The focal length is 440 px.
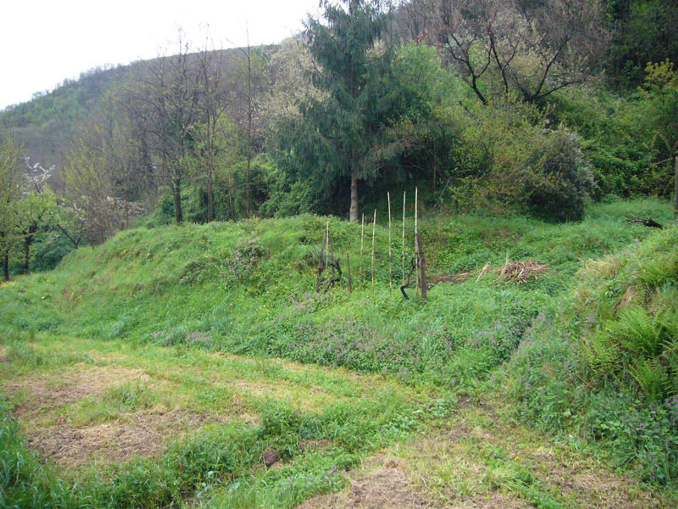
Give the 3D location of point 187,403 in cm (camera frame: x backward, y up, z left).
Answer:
(-636, -213, 218)

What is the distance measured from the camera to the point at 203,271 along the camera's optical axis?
1498cm

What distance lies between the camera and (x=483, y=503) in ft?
13.3

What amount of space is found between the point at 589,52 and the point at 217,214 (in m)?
25.4

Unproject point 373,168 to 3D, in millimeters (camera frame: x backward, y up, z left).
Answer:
(-17703, 3420, -1389)

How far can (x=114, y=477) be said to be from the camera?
14.7 feet

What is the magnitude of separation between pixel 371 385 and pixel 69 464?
4.37m

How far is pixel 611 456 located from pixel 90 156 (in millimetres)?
30572

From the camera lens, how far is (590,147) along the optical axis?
2152 centimetres

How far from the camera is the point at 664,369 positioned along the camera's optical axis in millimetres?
5199

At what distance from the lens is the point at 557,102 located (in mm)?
23828

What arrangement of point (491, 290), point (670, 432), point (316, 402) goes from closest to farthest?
point (670, 432), point (316, 402), point (491, 290)

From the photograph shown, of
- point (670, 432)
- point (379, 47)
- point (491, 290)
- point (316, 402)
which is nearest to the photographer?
point (670, 432)

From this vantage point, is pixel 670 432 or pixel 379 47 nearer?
pixel 670 432

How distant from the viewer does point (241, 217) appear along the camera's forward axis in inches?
940

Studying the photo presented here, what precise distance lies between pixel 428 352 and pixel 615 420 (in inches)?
132

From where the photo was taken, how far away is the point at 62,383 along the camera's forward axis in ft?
24.3

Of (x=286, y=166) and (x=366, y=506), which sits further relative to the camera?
(x=286, y=166)

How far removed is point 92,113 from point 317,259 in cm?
4723

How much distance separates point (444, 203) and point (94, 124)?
31.5 m

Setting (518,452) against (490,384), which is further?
(490,384)

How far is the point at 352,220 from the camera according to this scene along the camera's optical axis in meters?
18.6

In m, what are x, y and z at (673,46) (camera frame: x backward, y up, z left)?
(-26.58, 12.46, -20.06)
